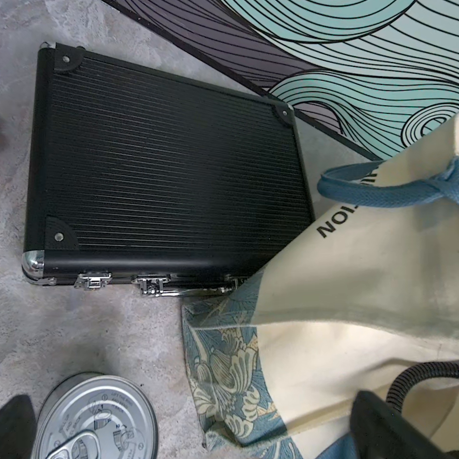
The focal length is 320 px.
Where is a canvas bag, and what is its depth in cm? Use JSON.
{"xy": [370, 270], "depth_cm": 19.0}
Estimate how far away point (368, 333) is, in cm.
18.5
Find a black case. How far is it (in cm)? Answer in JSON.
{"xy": [168, 189], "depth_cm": 29.2}
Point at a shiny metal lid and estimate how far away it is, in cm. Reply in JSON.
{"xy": [95, 448], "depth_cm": 19.2}
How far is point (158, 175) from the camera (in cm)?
29.2
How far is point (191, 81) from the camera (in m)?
0.35
